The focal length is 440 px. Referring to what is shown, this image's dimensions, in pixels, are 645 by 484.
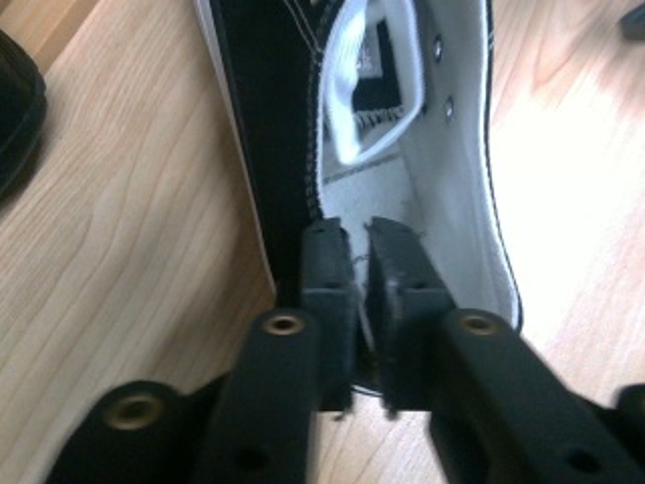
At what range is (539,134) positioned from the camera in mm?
183

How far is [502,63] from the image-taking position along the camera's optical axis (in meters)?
0.187

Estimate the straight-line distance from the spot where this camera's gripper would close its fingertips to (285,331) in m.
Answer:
0.045

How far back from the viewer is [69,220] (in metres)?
0.164

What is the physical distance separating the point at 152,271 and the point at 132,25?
10.2 cm

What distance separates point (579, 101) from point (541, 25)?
0.038 meters

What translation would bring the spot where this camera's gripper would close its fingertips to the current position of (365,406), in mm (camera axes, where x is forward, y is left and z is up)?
(48, -8, -53)

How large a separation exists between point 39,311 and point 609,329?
8.60 inches

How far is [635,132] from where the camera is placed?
18.7 cm

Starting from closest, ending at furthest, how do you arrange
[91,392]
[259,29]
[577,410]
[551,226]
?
[577,410] → [259,29] → [91,392] → [551,226]

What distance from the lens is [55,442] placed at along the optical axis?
15.3 cm

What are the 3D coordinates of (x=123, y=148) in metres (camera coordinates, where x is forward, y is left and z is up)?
(0.170, 0.078, 0.037)

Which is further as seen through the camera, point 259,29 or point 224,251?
point 224,251

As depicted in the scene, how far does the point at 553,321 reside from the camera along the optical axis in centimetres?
17.2

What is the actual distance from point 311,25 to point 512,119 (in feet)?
0.353

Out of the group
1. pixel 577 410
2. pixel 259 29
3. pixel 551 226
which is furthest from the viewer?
pixel 551 226

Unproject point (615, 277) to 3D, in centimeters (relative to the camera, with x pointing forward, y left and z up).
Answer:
(17.6, -11.8, -1.4)

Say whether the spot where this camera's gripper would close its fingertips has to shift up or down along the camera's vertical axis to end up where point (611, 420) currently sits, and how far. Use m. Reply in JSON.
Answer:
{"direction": "down", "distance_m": 0.017}

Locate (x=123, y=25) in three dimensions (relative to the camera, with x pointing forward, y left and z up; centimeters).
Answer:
(17.7, 8.2, 8.9)

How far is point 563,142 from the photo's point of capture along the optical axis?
0.183 metres

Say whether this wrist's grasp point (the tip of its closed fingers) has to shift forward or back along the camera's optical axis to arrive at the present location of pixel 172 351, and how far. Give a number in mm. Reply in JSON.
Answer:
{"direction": "forward", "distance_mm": 47}

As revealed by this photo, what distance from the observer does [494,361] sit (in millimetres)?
64

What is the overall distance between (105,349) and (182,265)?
0.135ft

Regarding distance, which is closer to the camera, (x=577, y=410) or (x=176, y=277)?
(x=577, y=410)

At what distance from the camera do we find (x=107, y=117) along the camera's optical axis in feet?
0.561

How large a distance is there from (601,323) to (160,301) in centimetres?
17.1
